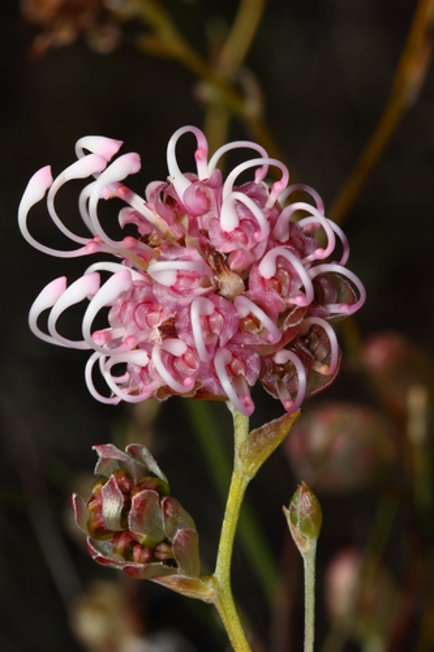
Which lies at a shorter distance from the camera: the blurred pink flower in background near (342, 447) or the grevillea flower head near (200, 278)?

The grevillea flower head

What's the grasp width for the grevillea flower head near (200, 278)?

Roughly 2.9 cm

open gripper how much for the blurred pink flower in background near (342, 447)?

Roughly 1.4 cm

